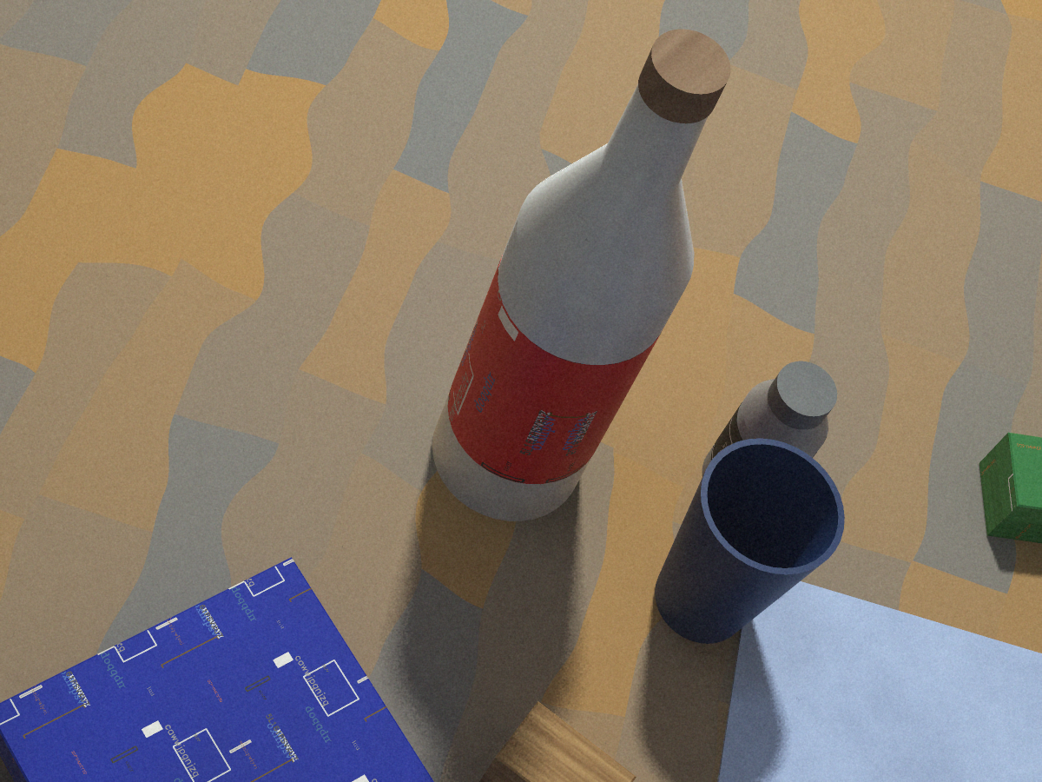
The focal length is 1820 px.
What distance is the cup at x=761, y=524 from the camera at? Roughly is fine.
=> 86 centimeters
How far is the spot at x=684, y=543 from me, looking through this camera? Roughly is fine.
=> 83 centimeters
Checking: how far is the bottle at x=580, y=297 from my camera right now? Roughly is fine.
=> 73 centimeters
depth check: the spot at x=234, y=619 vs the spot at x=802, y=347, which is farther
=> the spot at x=802, y=347
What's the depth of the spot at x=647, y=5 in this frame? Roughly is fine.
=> 109 centimeters
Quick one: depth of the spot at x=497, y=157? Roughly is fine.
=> 100 centimeters
